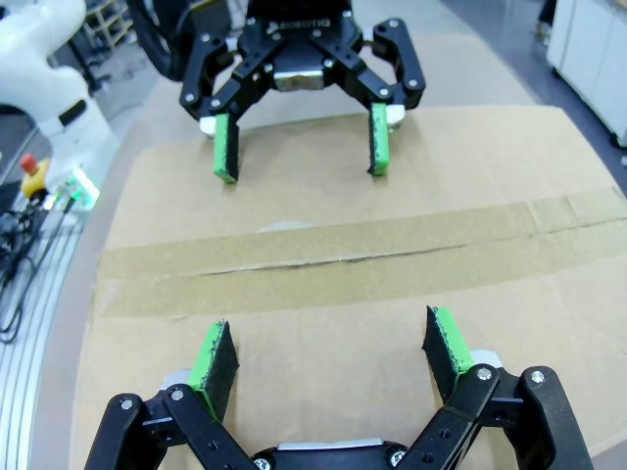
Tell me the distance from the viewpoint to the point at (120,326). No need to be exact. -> 17 cm
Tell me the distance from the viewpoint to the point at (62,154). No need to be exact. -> 50 cm
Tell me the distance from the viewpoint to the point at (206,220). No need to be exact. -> 21 cm
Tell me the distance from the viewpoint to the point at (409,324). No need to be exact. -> 16 cm
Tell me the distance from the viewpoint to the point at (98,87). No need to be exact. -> 247 cm
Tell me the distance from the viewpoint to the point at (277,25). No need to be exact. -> 21 cm
